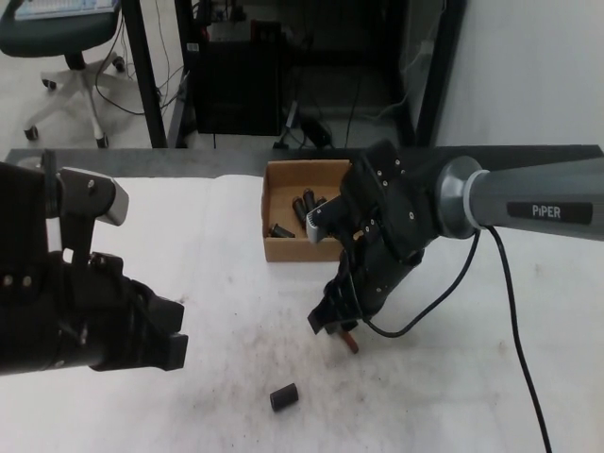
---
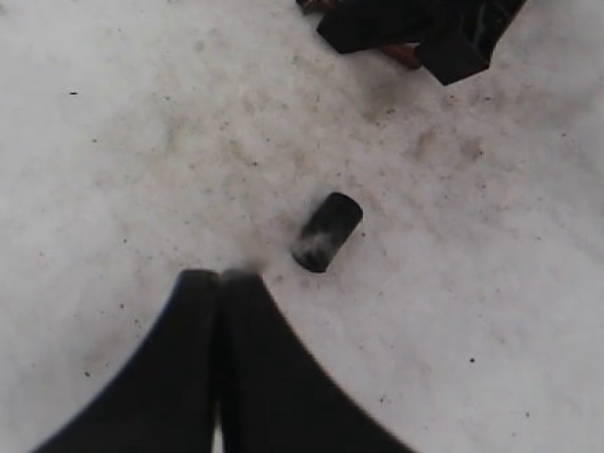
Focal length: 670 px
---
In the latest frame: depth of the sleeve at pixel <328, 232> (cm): 29.2
